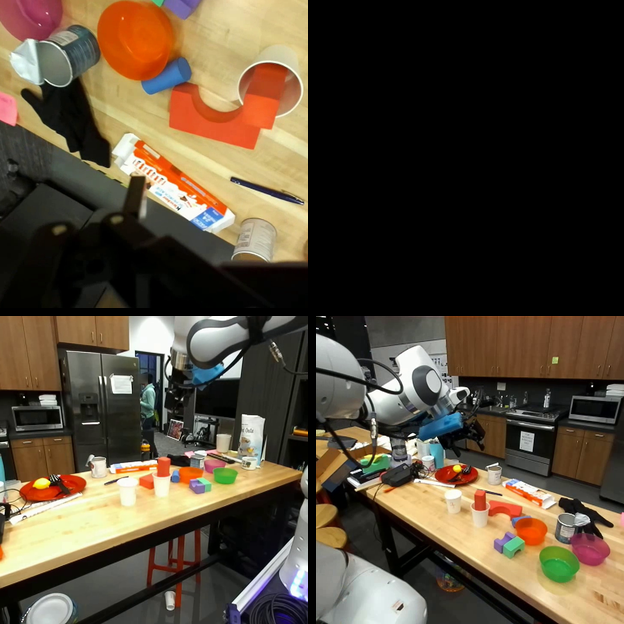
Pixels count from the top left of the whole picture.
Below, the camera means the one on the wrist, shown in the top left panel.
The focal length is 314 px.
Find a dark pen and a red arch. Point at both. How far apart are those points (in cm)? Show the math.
Dark pen: pixel (267, 191), depth: about 59.7 cm
Red arch: pixel (211, 125), depth: about 51.6 cm
Difference in the image plane: about 16.4 cm
Depth difference = 59.7 - 51.6 = 8.1 cm
Distance = sqrt(difference in the image plane^2 + depth difference^2) = sqrt(16.4^2 + 8.1^2) = 18.3 cm
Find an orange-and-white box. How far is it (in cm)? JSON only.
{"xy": [179, 185], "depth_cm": 64.9}
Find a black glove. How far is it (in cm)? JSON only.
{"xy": [72, 124], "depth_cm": 61.3}
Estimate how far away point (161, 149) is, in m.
0.641
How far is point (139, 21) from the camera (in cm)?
49.1
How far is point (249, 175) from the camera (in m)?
0.600
